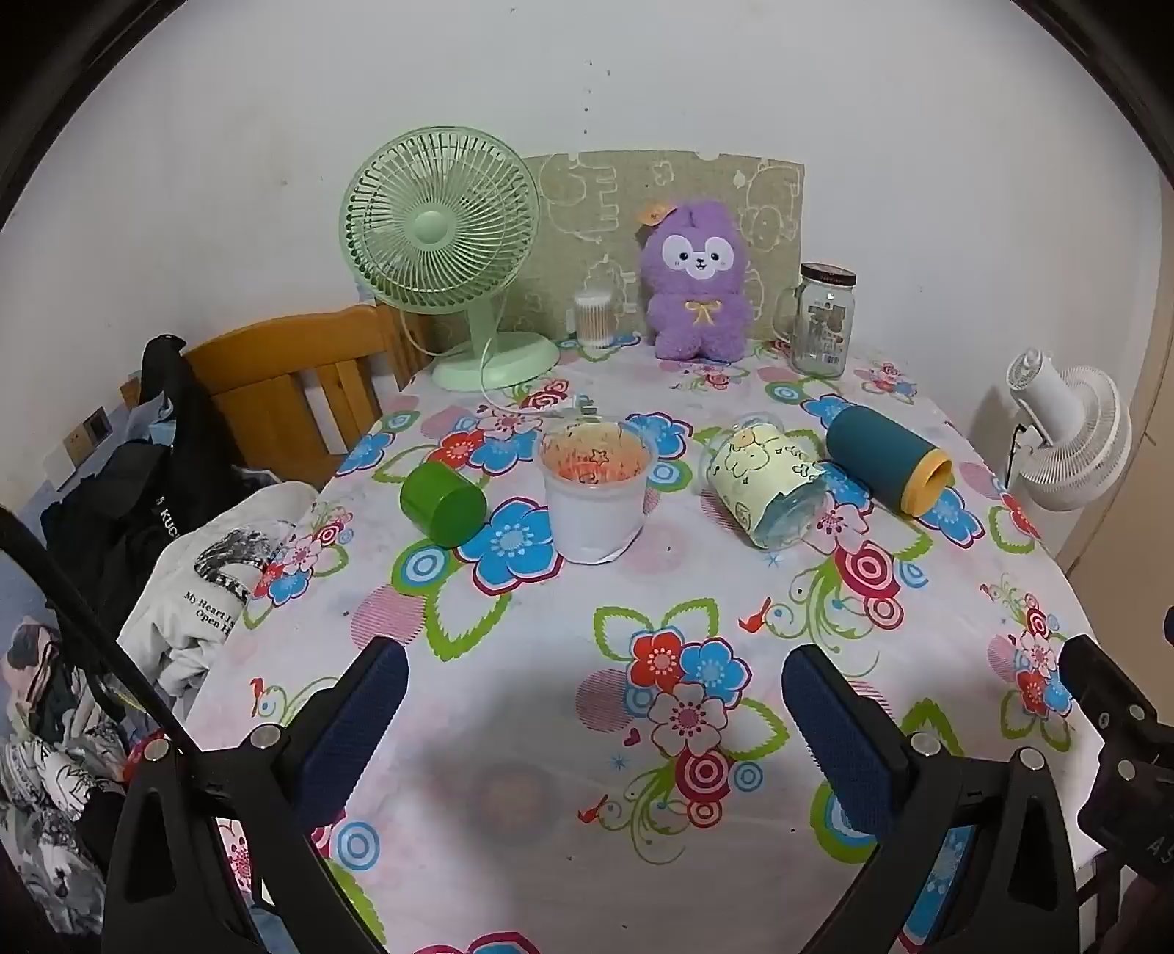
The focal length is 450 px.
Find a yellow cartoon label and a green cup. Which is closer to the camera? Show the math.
Yellow cartoon label: pixel (769, 481), depth: about 26.8 cm
Green cup: pixel (442, 503), depth: about 29.7 cm
Depths: 26.8 < 29.7
Closer to the camera: yellow cartoon label
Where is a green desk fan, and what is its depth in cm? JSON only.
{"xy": [441, 242], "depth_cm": 37.4}
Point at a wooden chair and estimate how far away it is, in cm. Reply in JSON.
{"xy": [294, 381], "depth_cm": 68.3}
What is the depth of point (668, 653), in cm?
24.7
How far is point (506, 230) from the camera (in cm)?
38.9
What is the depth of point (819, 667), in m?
0.09
